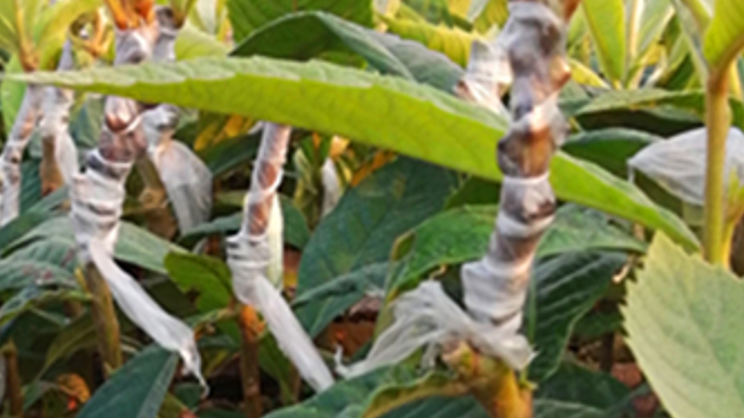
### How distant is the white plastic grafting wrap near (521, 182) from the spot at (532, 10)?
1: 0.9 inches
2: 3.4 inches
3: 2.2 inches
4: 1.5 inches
4

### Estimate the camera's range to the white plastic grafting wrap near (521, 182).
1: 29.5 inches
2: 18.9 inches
2

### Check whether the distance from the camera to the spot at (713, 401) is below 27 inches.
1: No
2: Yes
2

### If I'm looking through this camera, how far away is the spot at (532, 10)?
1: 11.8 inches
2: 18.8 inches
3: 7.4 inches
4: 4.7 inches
2

